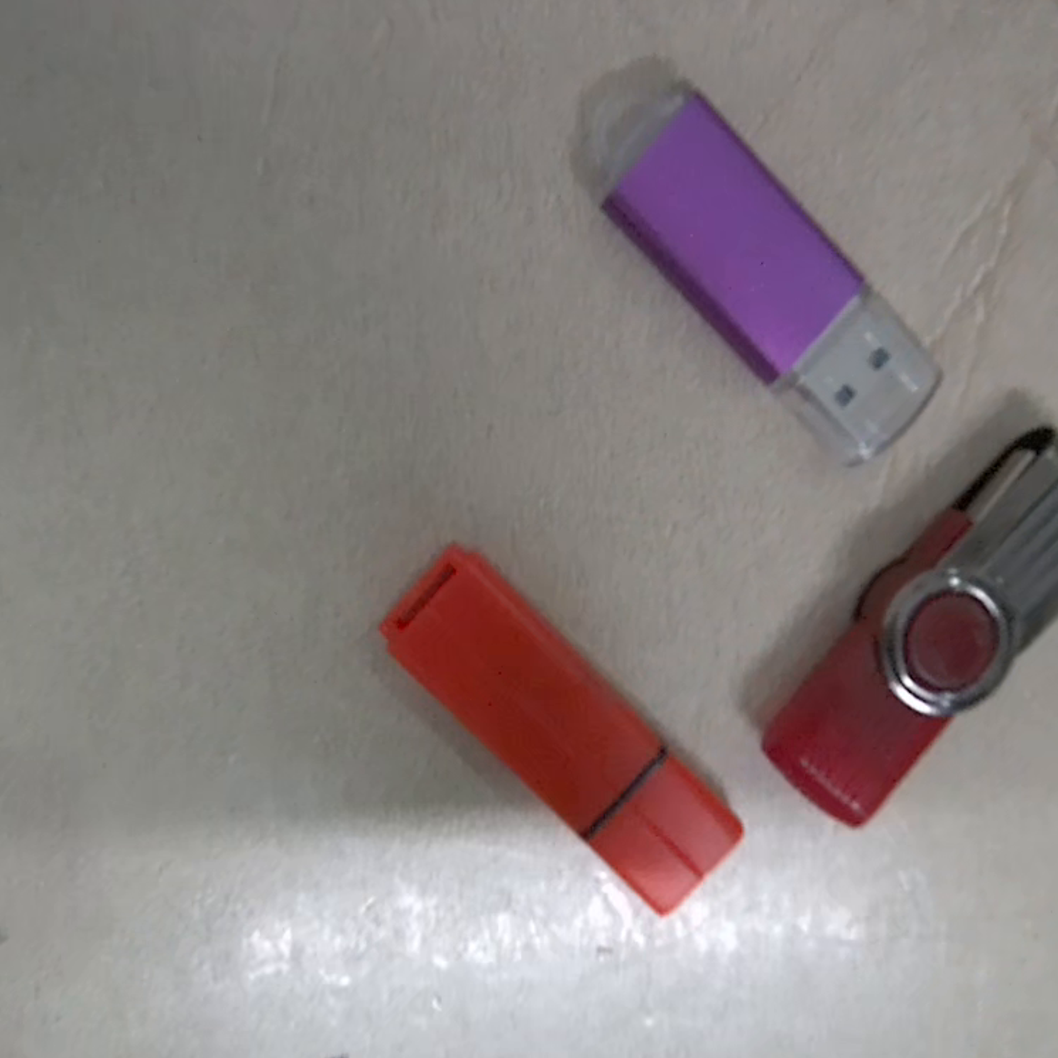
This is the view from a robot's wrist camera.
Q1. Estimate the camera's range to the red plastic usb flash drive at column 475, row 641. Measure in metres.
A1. The camera is 0.12 m from the red plastic usb flash drive at column 475, row 641.

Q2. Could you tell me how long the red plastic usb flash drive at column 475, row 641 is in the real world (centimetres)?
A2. I'd guess 5 cm.

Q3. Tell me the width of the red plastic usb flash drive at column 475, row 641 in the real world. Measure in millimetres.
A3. I'd say 16 mm.

